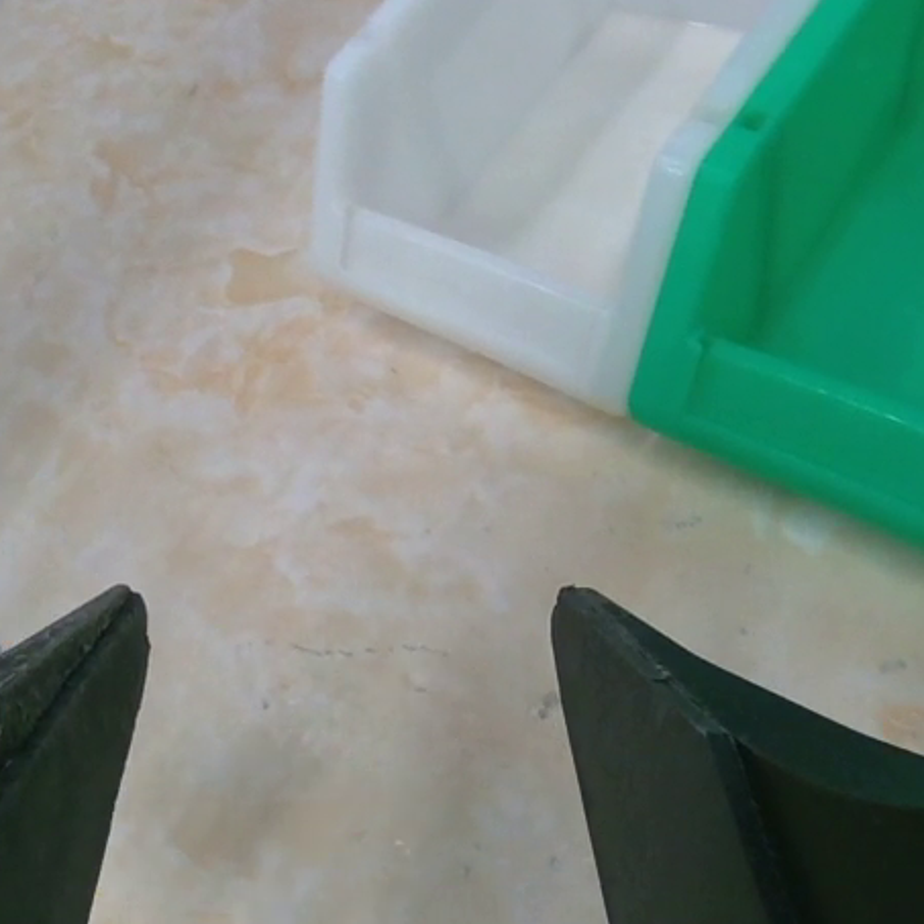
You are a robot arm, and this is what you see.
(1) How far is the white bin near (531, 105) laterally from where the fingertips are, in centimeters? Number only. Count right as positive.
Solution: +6.3
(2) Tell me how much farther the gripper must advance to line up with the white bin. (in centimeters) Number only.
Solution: 24.3
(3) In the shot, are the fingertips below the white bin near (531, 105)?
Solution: yes
